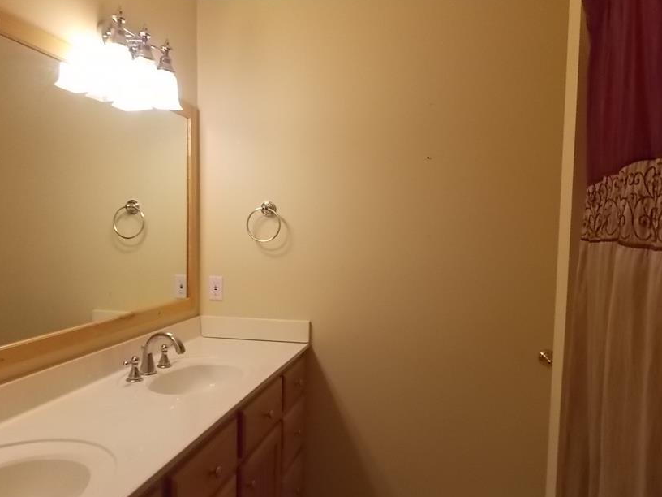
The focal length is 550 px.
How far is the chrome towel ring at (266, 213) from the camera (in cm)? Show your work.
Endpoints: (264, 201), (264, 244)
Actual span ≈ 19.7 cm
Span in pixels = 244 - 201 = 43 px
Depth = focal length × actual span / span in pixels = 550 × 19.7 / 43 = 252.0 cm
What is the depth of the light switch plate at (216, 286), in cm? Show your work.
Endpoints: (215, 275), (215, 300)
Actual span ≈ 12.1 cm
Span in pixels = 300 - 275 = 25 px
Depth = focal length × actual span / span in pixels = 550 × 12.1 / 25 = 266.2 cm
